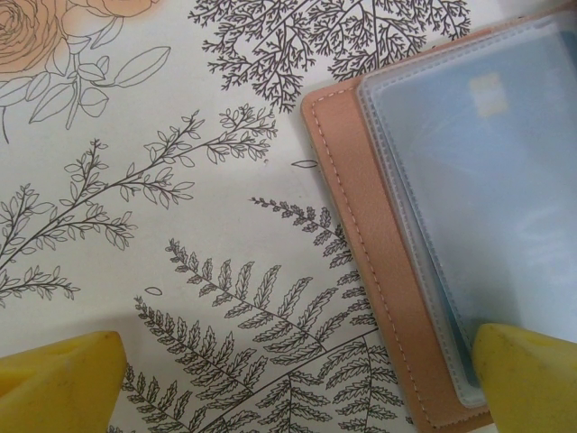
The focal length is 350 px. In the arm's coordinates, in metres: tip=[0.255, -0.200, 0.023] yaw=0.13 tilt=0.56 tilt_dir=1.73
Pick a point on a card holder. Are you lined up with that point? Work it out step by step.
Card holder: pixel (363, 270)
Spot straight below the gripper: (298, 337)
Error right in the picture ≈ 0.020 m
Error up in the picture ≈ 0.019 m
Picture right, in the arm's axes = (cos(yaw), sin(yaw)) = (cos(0.13), sin(0.13)) = (0.992, 0.130)
Picture up, in the arm's axes = (-sin(yaw), cos(yaw)) = (-0.130, 0.992)
Move = error right * picture right + error up * picture up = 0.020 * (0.992, 0.130) + 0.019 * (-0.130, 0.992) = (0.017, 0.021) m
New position = tip + move = (0.255, -0.200) + (0.017, 0.021) = (0.272, -0.179) m
Length of the move = sqrt(0.017^2 + 0.021^2) = 0.027 m
Lined up (within 0.02 m)? 0.027 >= 0.02, so no
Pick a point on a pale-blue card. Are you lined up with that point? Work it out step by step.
Pale-blue card: pixel (491, 181)
Spot straight below the gripper: (298, 337)
Error right in the picture ≈ 0.057 m
Error up in the picture ≈ 0.044 m
Picture right, in the arm's axes = (cos(yaw), sin(yaw)) = (cos(0.13), sin(0.13)) = (0.992, 0.130)
Picture up, in the arm's axes = (-sin(yaw), cos(yaw)) = (-0.130, 0.992)
Move = error right * picture right + error up * picture up = 0.057 * (0.992, 0.130) + 0.044 * (-0.130, 0.992) = (0.051, 0.051) m
New position = tip + move = (0.255, -0.200) + (0.051, 0.051) = (0.306, -0.149) m
Length of the move = sqrt(0.051^2 + 0.051^2) = 0.072 m
Lined up (within 0.02 m)? 0.072 >= 0.02, so no
